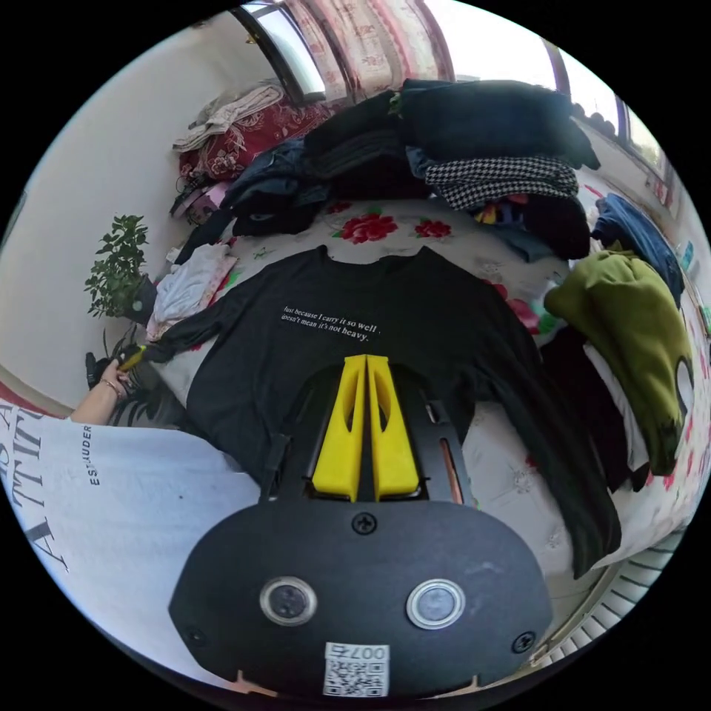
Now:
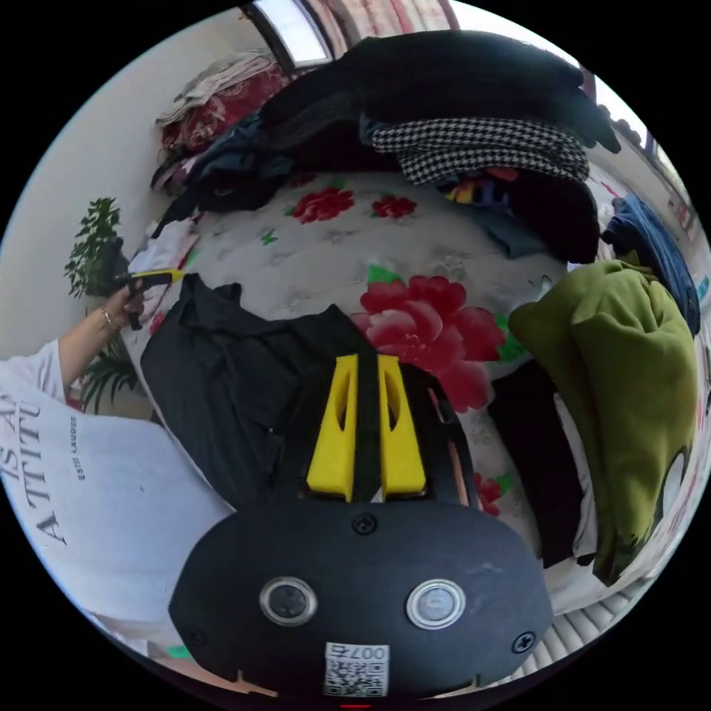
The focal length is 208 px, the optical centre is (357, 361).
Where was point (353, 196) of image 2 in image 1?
[394, 220]
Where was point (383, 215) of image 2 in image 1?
[426, 236]
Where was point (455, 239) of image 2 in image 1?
[487, 252]
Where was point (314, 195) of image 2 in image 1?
[357, 219]
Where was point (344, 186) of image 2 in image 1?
[382, 212]
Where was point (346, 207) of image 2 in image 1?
[391, 229]
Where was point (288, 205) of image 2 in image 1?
[333, 229]
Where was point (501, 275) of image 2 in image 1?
[526, 275]
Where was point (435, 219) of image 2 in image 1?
[468, 237]
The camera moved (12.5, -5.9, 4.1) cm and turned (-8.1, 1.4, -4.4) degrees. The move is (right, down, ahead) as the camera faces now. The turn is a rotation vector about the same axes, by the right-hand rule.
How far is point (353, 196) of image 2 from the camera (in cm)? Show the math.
Same point in image 1: (394, 220)
Lens distortion: too large to triangulate
Depth: about 37.5 cm
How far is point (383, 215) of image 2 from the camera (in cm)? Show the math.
Same point in image 1: (426, 236)
Lens distortion: too large to triangulate
Depth: about 33.7 cm
